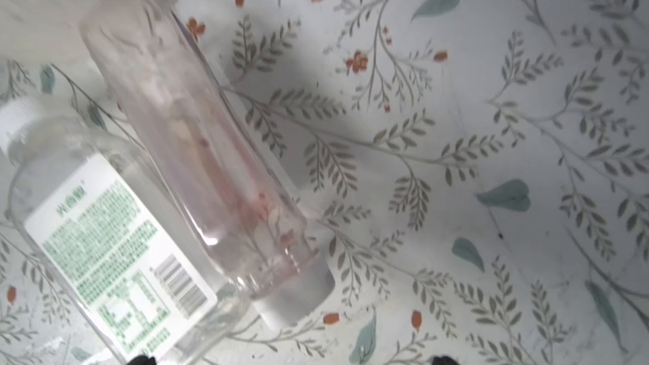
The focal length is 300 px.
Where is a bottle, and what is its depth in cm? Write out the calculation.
Pixel: (93, 211)
Endpoints: (11, 101), (202, 353)
Size in pixels = sqrt((202 - 11)^2 + (353 - 101)^2) = 316 px
Physical size ≈ 15.4 cm
Distance from the camera = focal length * physical size / size in pixels = 300 * 15.4 / 316 = 14.6 cm
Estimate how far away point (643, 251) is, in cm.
17.6
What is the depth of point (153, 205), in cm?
15.0
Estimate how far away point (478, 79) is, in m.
0.186
